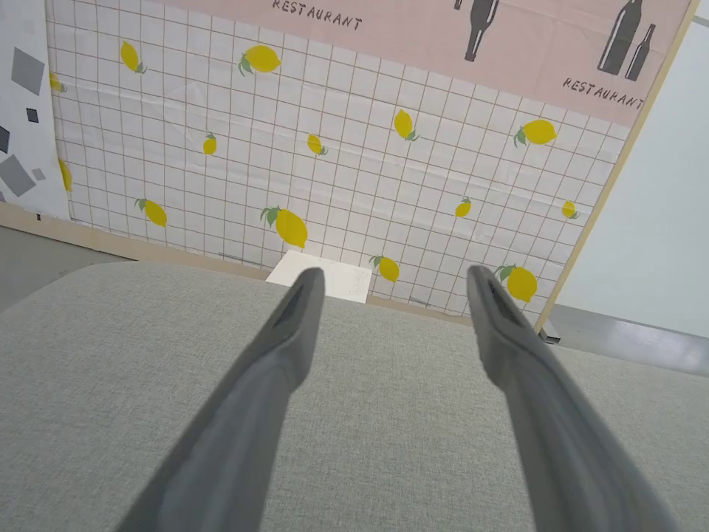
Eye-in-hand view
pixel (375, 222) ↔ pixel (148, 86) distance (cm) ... 56.6
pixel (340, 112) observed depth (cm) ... 75.2
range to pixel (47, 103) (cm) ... 81.6
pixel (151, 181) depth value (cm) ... 87.9
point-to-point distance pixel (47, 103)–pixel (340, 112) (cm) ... 66.2
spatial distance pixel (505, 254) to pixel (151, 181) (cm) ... 85.7
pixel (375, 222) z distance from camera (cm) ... 85.3
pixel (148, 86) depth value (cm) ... 77.8
